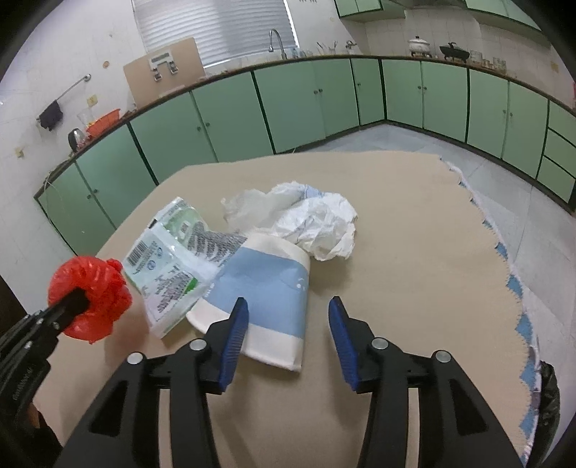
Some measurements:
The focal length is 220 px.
Operator: The tan table located at x=414, y=259 or the flattened blue-and-white paper cup located at x=268, y=288: which one is farther away from the camera?
Robot: the tan table
Operator: How far from the camera would you say the printed wrapper located at x=166, y=259 is? Measure in cm.
Robot: 21.5 cm
Operator: Is pixel x=106, y=205 in excess of 50 cm from the lens? (yes/no)
Robot: yes
Operator: Measure the tan table located at x=414, y=259 to the flattened blue-and-white paper cup located at x=268, y=288, straight line. Measure in cm.
Robot: 11.5 cm
Operator: What's the depth to pixel x=417, y=403? Measure in cm.
Robot: 8.5 cm
